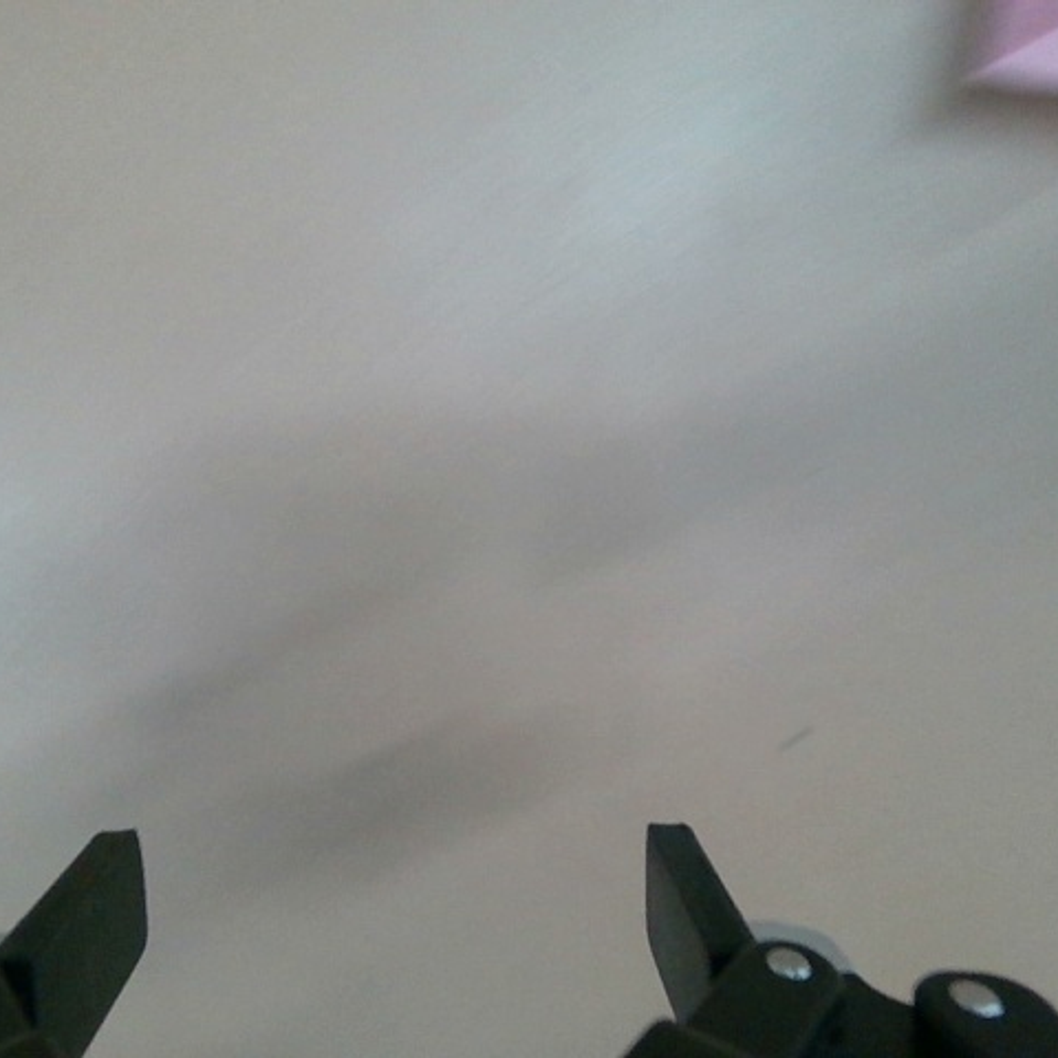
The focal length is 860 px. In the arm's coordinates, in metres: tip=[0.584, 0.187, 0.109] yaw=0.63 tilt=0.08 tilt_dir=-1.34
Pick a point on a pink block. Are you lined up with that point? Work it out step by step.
Pink block: at (1043, 45)
Where the gripper would land: (426, 650)
Offset right in the picture ≈ 0.177 m
Offset up in the picture ≈ 0.179 m
Picture right, in the arm's axes = (cos(yaw), sin(yaw)) = (cos(0.63), sin(0.63)) = (0.808, 0.589)
Picture up, in the arm's axes = (-sin(yaw), cos(yaw)) = (-0.589, 0.808)
Move = offset right × picture right + offset up × picture up = 0.177 × (0.808, 0.589) + 0.179 × (-0.589, 0.808) = (0.038, 0.249) m
New position = tip + move = (0.584, 0.187) + (0.038, 0.249) = (0.622, 0.436) m
Distance to move = √(0.038² + 0.249²) = 0.252 m
Lined up (within 0.02 m)? 0.252 ≥ 0.02, so no
